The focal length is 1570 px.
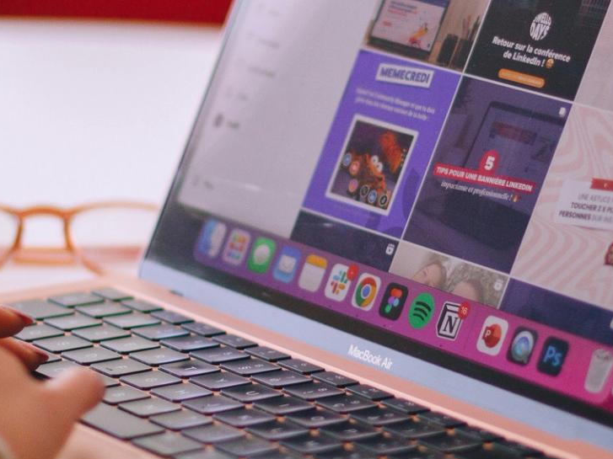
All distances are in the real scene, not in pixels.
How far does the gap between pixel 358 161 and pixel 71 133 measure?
0.49 m

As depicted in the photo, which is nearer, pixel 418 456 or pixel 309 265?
pixel 418 456

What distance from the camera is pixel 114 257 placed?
94cm

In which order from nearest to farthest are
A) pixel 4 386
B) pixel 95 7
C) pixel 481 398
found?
pixel 4 386 → pixel 481 398 → pixel 95 7

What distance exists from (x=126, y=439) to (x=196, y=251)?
0.22m

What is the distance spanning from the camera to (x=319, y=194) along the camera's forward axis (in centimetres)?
77

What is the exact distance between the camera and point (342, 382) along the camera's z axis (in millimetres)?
682

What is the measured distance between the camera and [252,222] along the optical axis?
0.80m

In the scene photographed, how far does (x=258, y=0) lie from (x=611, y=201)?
265 mm

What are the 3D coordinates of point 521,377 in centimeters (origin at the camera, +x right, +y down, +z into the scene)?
(9, 6, 66)

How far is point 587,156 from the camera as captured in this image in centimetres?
67

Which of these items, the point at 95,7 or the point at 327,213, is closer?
the point at 327,213

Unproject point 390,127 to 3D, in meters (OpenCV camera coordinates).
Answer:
(0.04, -0.05, 0.75)

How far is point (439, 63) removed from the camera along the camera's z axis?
738 millimetres

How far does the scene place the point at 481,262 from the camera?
0.69 metres

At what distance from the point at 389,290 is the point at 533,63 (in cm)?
12

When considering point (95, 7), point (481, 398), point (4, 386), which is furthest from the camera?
point (95, 7)

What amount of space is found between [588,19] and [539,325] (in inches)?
5.4

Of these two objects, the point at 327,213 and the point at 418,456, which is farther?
the point at 327,213

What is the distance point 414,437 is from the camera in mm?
616

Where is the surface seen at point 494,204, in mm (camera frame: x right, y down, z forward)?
(84, -11, 696)

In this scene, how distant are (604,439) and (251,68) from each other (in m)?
0.31

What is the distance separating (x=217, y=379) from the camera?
681 millimetres
